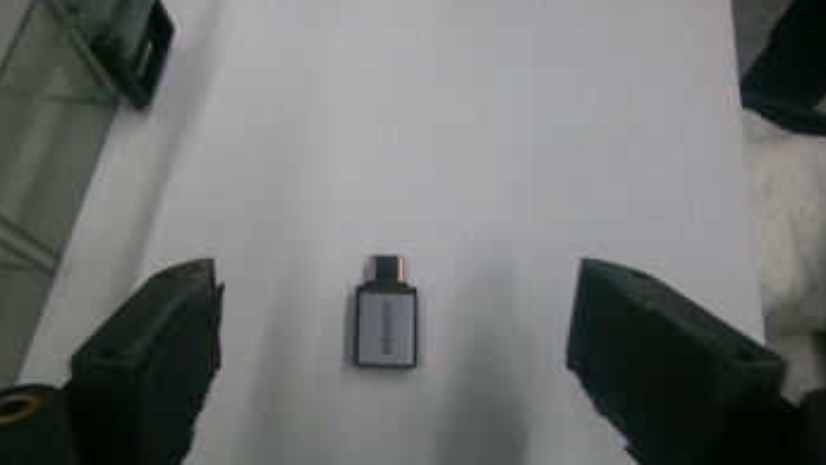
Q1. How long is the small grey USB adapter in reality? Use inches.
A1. 1.0 inches

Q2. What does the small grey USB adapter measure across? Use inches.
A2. 0.5 inches

